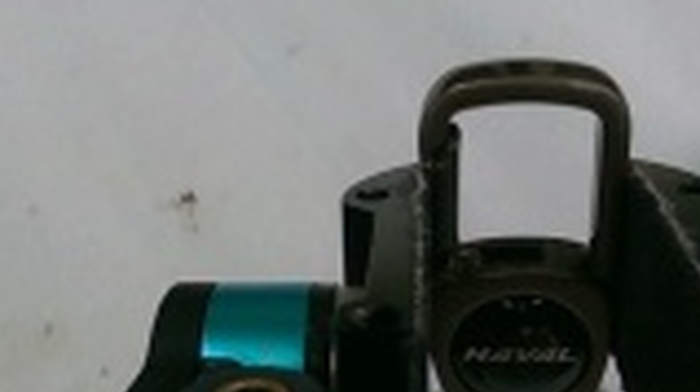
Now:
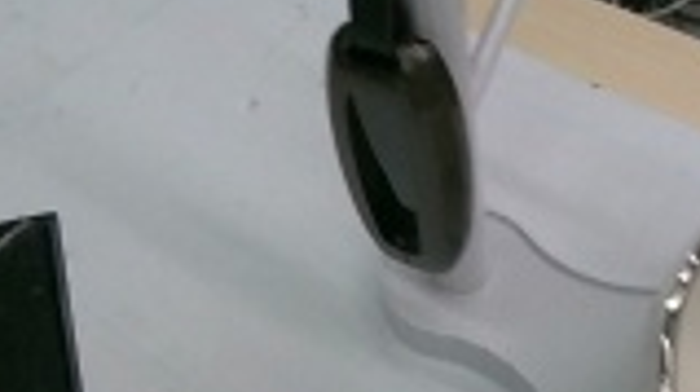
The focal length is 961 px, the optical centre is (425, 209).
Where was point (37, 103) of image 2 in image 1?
out of view
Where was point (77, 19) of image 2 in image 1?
out of view
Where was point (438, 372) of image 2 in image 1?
out of view
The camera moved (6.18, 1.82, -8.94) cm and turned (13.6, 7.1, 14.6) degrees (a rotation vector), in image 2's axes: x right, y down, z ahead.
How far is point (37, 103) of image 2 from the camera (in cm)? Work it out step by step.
In image 1: out of view, so can't triangulate
Depth ≈ 43.5 cm
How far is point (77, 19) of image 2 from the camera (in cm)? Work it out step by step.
In image 1: out of view, so can't triangulate
Depth ≈ 47.4 cm
